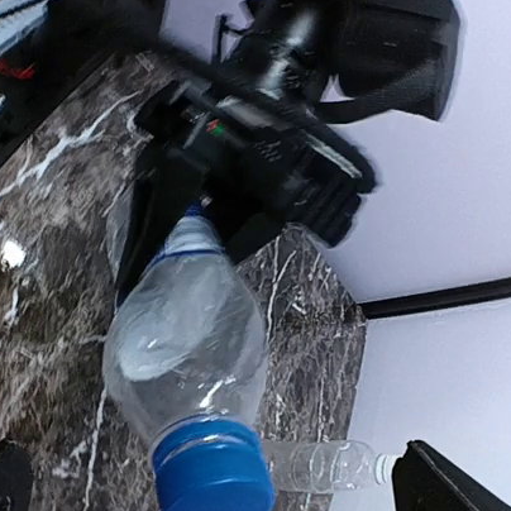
Operator: How much more forward travel do the fingers need to be level with the bottle at (184, 364)? I need it in meters. Leave out the unit.
Robot: 0.040
Operator: Straight-line distance, gripper fingertips to the blue cap at (213, 477)? I need it in meters. Leave out the unit.
Robot: 0.002
Operator: Estimate how far the bottle at (184, 364) sits to the left or right of the gripper tips. I need it in meters.
Robot: left by 0.009
